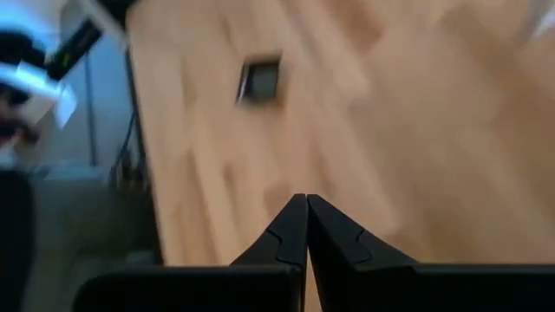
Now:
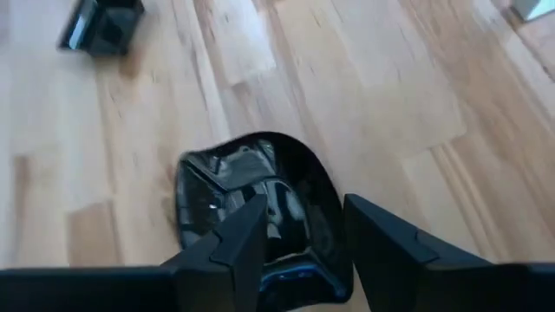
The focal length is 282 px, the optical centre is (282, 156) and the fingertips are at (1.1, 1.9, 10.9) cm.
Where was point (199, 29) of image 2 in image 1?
[317, 69]
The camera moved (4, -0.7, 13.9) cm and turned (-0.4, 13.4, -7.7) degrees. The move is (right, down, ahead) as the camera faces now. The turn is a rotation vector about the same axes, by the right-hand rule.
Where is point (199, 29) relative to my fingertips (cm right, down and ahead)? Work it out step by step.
Match in image 1: (317, 69)
Lens distortion: small
Corrected for the turn = (317, 69) rotated by (0.4, -13.4, 7.7) degrees = (262, 68)
Disparity in x = 262 − 199 = 63 px
Pixels from centre = 262 − 282 = -20 px
Depth = (focal length × move right − pixels from centre × move ahead) ÷ disparity = (282 × 4 − (-20) × 13.9) ÷ 63 = (1128 − (-278)) ÷ 63 = 1406 ÷ 63 = 22.3 cm
Right of the camera ≈ -6.7 cm
Down from the camera ≈ -10.2 cm
From the fingertips = (right, down, depth) − fingertips = (-6.7, -10.2, 22.3) − (1.1, 1.9, 10.9) = (-7.8, -12.1, 11.4) cm
If I closed now, would that point be between the fingertips? no
